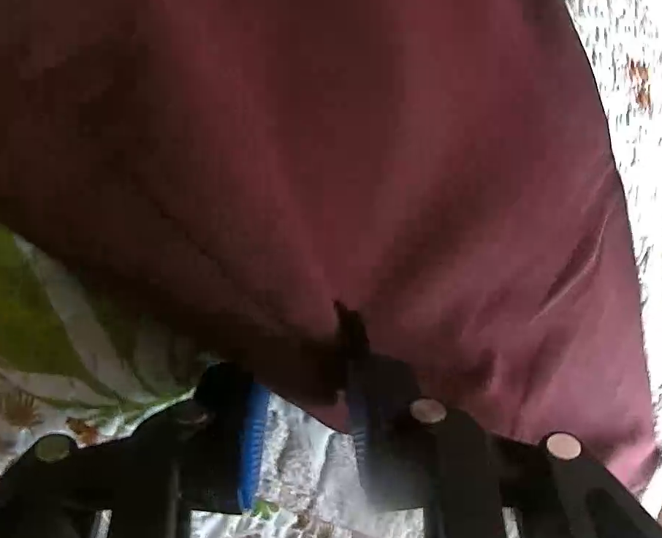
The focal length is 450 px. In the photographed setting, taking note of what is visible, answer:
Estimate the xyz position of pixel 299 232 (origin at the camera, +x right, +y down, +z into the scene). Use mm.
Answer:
(-7, -8, 104)

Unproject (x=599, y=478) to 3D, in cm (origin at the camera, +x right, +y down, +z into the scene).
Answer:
(4.6, 3.7, 6.0)

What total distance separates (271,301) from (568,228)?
0.436ft

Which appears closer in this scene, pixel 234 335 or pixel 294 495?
pixel 234 335

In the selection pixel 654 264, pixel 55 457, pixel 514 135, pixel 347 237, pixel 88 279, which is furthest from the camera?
pixel 654 264

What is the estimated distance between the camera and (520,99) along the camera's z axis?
145mm

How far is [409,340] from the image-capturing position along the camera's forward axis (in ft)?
0.435

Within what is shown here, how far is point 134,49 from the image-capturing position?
7.2cm

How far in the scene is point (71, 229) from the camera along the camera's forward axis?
0.077 meters

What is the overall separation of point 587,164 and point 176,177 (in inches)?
6.73

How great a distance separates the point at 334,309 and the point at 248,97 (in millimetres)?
56

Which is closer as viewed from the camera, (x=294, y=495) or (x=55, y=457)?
(x=55, y=457)

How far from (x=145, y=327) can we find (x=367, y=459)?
5.4 centimetres

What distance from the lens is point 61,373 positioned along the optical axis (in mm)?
82

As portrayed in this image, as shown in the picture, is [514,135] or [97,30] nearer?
[97,30]

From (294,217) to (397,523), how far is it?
124 millimetres

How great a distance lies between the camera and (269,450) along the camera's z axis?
115 mm

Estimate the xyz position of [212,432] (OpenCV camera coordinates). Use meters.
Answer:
(-0.020, 0.029, 0.074)

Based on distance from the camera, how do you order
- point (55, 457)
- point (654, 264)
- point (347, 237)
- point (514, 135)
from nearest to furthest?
point (55, 457) < point (347, 237) < point (514, 135) < point (654, 264)

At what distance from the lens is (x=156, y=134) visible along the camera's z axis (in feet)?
0.260

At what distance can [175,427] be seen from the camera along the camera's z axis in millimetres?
72

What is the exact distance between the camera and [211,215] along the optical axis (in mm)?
89
